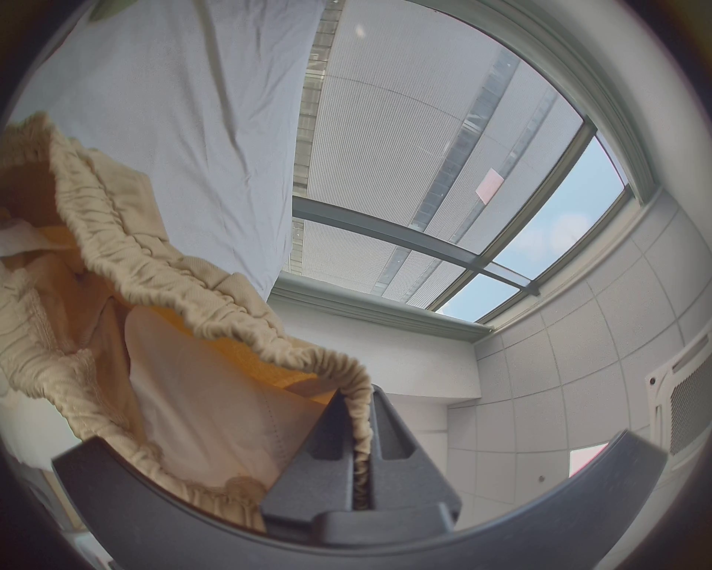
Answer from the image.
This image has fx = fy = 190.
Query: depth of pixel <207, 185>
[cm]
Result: Approximately 39.9 cm.
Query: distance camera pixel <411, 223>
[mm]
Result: Depth: 1405 mm.
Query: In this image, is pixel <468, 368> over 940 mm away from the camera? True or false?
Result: True
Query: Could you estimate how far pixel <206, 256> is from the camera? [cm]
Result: That's 49.0 cm.
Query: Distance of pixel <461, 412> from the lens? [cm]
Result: Somewhere near 222.5 cm.
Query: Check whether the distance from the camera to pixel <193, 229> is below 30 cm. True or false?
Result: False
